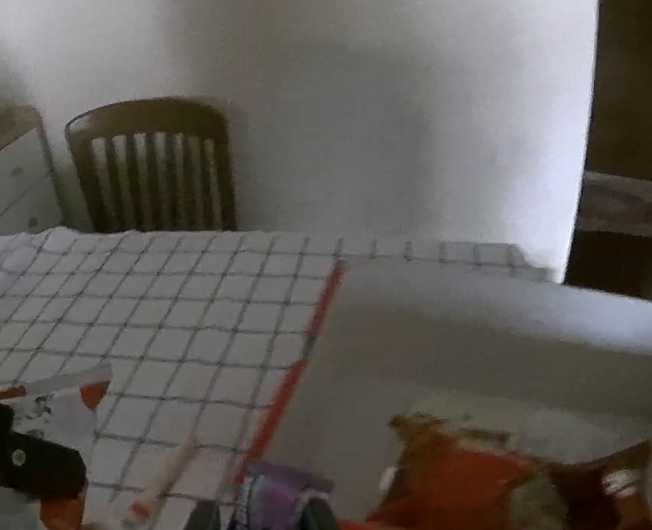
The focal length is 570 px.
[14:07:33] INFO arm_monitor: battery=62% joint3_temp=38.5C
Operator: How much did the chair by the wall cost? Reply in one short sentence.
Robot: I can't tell the chair's price from a photo.
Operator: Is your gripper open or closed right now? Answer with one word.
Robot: Closed
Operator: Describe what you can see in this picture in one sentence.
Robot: A table with a white checked cloth holds a large pale box with colourful packaging inside and a few items beside it, with a slatted chair and a plain wall behind.
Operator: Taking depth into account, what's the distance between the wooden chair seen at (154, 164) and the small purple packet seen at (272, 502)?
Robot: ~1304 mm
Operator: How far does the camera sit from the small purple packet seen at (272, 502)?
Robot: ~123 mm
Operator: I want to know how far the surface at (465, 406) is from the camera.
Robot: ~424 mm
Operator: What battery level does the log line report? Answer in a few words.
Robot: 62%
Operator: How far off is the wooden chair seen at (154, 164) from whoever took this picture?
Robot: ~1326 mm
